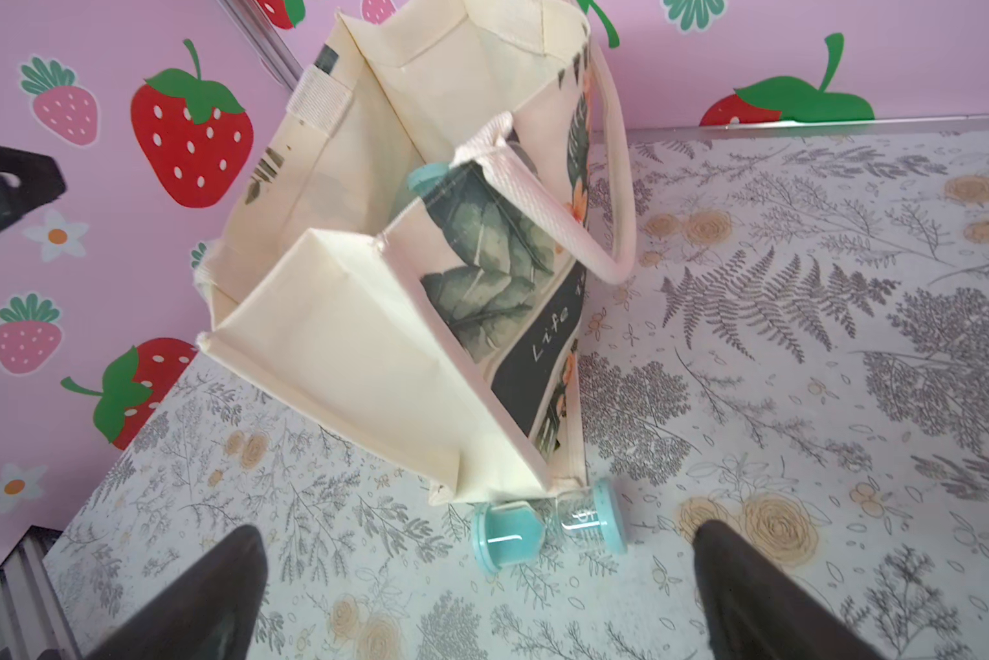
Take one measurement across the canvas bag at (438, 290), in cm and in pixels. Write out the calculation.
True span ≈ 25.1 cm
Edge pixels: (355, 443), (586, 19)
Span in the image = sqrt((586 - 355)^2 + (443 - 19)^2) = 483 px
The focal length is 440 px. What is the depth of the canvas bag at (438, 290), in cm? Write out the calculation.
Distance = focal length * true span / span in the image = 440 * 25.1 / 483 = 22.9 cm
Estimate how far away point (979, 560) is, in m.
0.228
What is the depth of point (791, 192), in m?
0.387
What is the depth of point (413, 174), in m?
0.357
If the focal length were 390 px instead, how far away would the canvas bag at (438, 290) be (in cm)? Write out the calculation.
Distance = focal length * true span / span in the image = 390 * 25.1 / 483 = 20.3 cm
